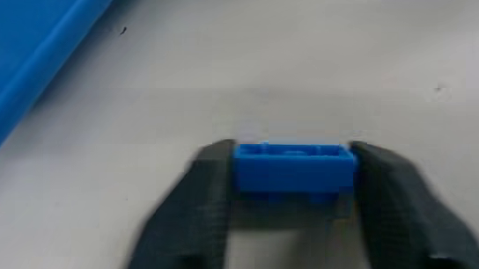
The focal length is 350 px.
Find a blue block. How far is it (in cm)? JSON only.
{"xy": [316, 170], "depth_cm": 9.4}
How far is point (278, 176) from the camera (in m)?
0.096
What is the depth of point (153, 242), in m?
0.065
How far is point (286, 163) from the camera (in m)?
0.094
